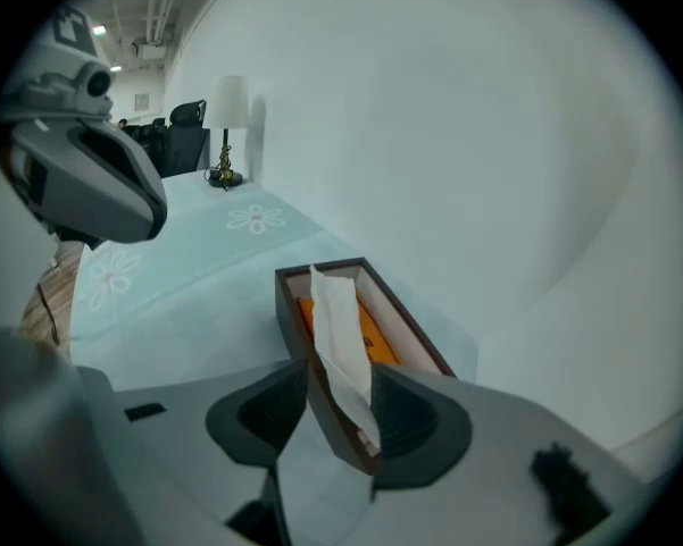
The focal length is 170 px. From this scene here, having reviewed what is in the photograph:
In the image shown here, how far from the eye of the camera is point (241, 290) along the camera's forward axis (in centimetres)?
26.4

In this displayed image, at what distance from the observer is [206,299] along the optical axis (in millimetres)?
231

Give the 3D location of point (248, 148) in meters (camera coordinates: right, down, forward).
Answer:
(-0.362, -0.491, 0.535)

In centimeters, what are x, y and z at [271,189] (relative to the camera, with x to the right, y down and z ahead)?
(-24.8, -29.8, 54.6)

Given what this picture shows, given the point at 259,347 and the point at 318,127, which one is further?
the point at 318,127

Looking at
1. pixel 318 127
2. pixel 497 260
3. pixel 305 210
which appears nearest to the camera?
pixel 497 260

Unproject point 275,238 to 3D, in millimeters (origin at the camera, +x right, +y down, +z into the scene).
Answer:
(-153, -80, 380)

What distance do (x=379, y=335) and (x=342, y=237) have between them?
0.985ft

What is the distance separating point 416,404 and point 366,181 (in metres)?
0.381

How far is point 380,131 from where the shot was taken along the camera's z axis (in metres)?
0.278

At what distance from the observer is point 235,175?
1.776 feet

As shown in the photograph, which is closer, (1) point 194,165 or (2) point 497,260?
(2) point 497,260

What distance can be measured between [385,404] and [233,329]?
223 millimetres

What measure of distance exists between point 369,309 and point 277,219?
0.354 metres

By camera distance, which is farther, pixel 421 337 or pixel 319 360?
pixel 421 337

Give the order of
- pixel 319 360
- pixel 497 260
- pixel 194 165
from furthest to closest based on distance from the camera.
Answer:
1. pixel 194 165
2. pixel 497 260
3. pixel 319 360

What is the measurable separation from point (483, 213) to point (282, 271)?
0.325 m

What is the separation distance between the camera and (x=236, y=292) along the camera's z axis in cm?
25.8

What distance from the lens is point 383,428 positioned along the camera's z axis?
82mm

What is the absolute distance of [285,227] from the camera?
423mm

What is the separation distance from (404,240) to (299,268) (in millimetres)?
244

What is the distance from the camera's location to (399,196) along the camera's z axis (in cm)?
31.5

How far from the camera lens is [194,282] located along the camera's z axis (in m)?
0.243
